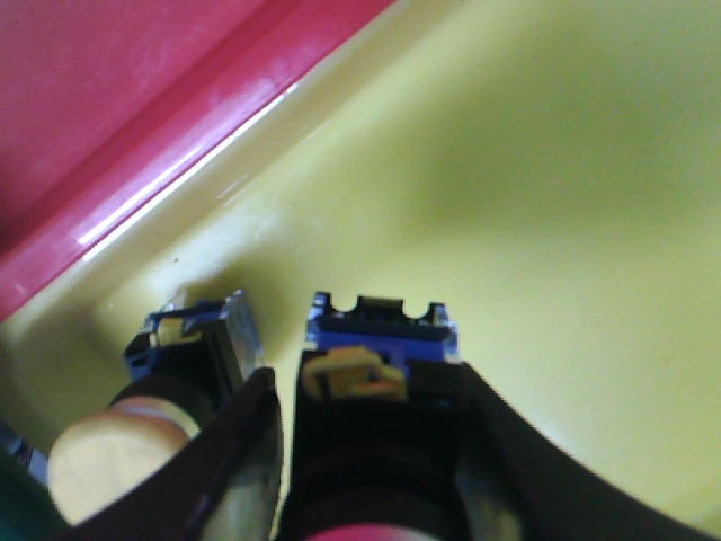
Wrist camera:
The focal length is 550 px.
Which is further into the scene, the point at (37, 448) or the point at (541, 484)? Looks like the point at (37, 448).
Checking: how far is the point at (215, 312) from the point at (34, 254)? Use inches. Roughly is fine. About 2 inches, straight-line.
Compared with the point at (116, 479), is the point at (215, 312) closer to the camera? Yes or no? no
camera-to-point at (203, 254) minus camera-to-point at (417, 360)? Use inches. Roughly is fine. I'd say 4 inches.
